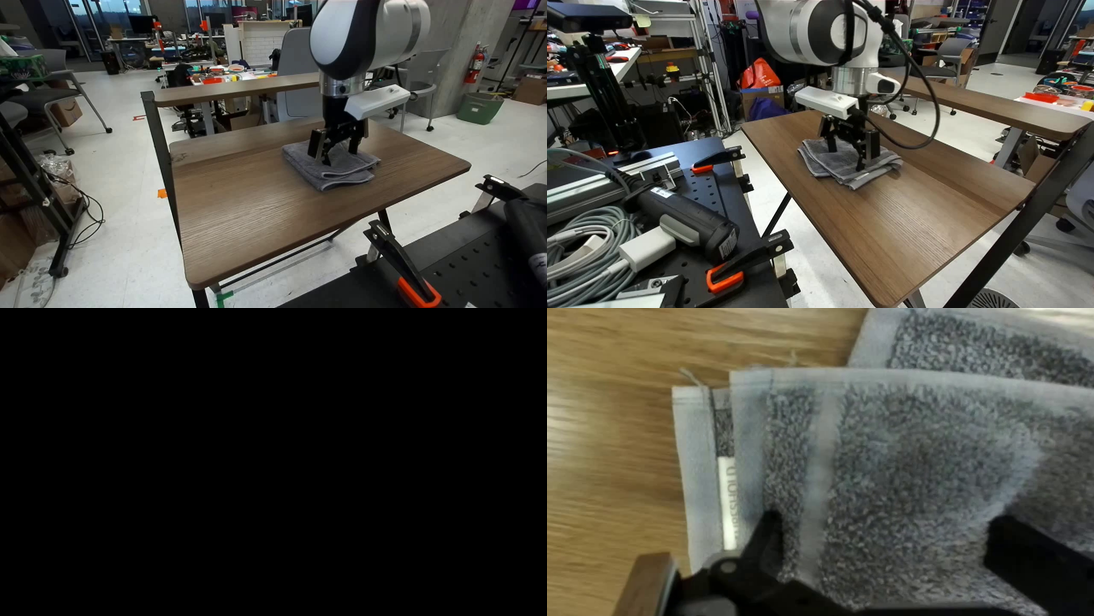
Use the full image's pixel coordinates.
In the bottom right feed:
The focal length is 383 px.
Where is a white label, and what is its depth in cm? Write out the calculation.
Location: (728, 503)
Endpoints: (726, 456), (732, 549)
Apparent span = √((732 - 726)² + (549 - 456)²) = 93 px
Real span ≈ 4.0 cm
Depth = focal length · real span / apparent span = 383 · 4.0 / 93 = 16.5 cm
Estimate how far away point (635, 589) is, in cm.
10.0
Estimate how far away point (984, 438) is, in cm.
14.3
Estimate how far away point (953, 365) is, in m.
0.142
